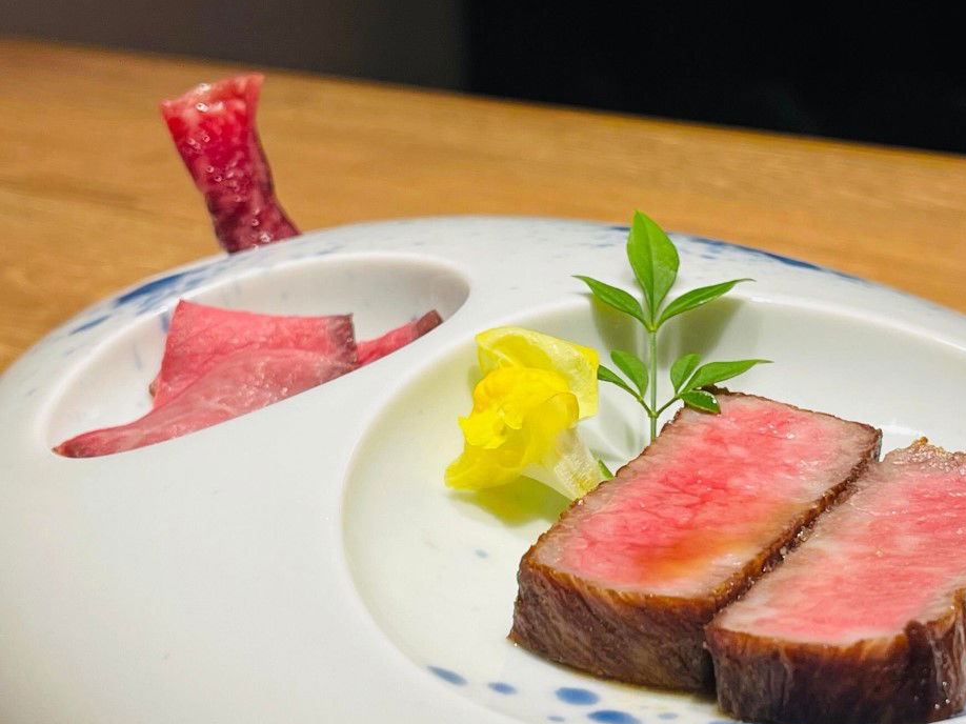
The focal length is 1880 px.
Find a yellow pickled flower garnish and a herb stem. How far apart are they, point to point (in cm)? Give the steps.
Yellow pickled flower garnish: pixel (529, 414), depth ≈ 31.5 cm
Herb stem: pixel (652, 378), depth ≈ 34.2 cm
Gap in the image plane ≈ 2.3 cm
Depth gap = 34.2 − 31.5 = 2.7 cm
Distance = √(gap in the image plane² + depth gap²) = √(2.3² + 2.7²) = 3.5 cm
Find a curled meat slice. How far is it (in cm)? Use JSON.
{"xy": [229, 160], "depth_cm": 38.8}
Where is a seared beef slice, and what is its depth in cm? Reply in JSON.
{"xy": [681, 537], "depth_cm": 29.5}
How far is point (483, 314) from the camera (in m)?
0.34
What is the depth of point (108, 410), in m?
0.36
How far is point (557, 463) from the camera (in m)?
0.32
